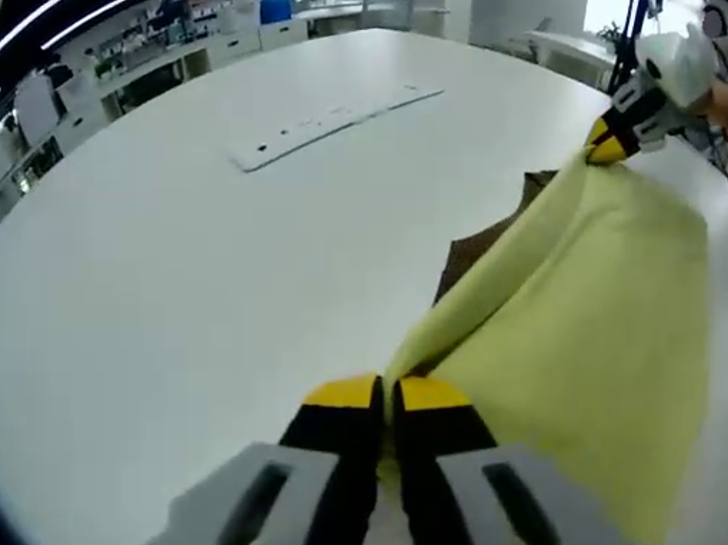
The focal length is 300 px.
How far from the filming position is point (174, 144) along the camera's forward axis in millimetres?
323

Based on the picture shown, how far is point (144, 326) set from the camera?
160 mm

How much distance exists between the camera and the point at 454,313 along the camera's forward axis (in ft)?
0.45

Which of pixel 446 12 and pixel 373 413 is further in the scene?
pixel 446 12

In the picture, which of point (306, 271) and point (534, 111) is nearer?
point (306, 271)

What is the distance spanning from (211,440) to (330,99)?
0.39 meters

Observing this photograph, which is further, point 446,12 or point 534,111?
point 446,12

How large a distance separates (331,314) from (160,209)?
20.9cm

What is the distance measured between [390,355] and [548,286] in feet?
0.33

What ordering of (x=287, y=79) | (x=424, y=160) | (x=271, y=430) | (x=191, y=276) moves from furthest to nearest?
(x=287, y=79) > (x=424, y=160) > (x=191, y=276) > (x=271, y=430)

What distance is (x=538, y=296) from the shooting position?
0.15m

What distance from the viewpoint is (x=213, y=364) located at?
14.5 centimetres

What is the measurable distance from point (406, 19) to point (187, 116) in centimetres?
240.8

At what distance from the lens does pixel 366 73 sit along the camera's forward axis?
1.391 ft

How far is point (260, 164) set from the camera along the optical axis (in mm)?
259

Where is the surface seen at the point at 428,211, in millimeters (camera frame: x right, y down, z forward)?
(46, -43, 207)

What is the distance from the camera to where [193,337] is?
155mm

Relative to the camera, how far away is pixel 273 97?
15.00 inches

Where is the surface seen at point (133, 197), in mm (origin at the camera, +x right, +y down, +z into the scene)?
(-261, -77, 256)

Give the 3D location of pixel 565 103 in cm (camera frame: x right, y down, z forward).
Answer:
(33.7, -28.0, 36.0)

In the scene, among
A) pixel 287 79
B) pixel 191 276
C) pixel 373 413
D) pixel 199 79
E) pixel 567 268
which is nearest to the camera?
pixel 373 413

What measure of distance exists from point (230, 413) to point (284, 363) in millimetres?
40

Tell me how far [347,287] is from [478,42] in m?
5.09
